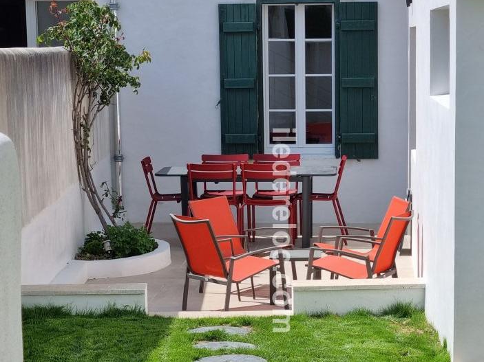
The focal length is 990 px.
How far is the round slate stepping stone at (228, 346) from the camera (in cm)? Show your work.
Edges: (194, 346), (255, 346)
Physical span ≈ 36.6 cm
Span in the image = 255 - 194 = 61 px
Distance from the camera = focal length * physical span / span in the image = 990 * 36.6 / 61 = 594.0 cm
